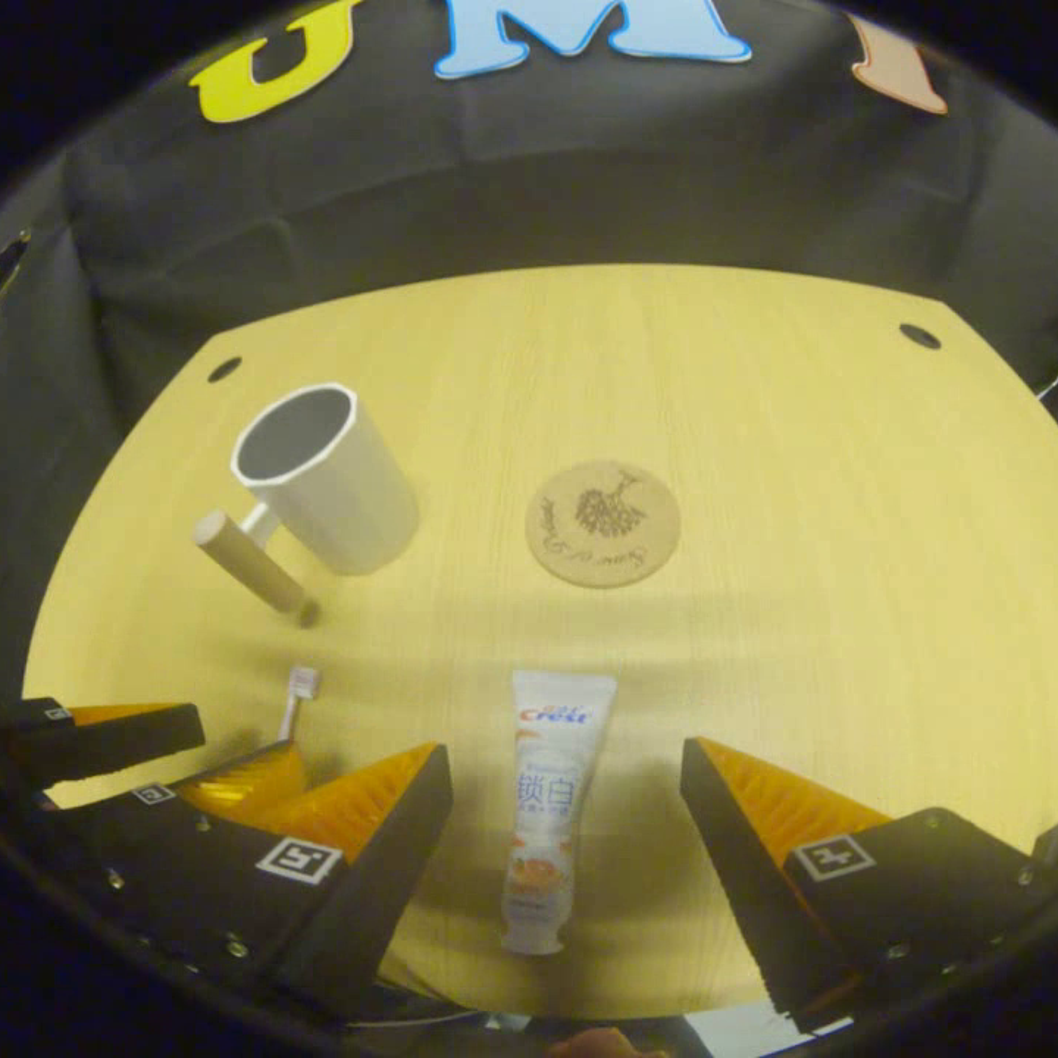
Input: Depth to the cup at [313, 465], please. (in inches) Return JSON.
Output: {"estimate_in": 7.6}
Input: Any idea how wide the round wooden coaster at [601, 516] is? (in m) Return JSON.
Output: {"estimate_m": 0.093}
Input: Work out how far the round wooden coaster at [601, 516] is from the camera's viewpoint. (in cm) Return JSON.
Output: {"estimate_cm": 28.9}
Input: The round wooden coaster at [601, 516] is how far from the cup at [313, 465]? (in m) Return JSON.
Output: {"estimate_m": 0.169}
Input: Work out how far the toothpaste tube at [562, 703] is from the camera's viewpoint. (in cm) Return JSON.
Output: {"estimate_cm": 20.9}
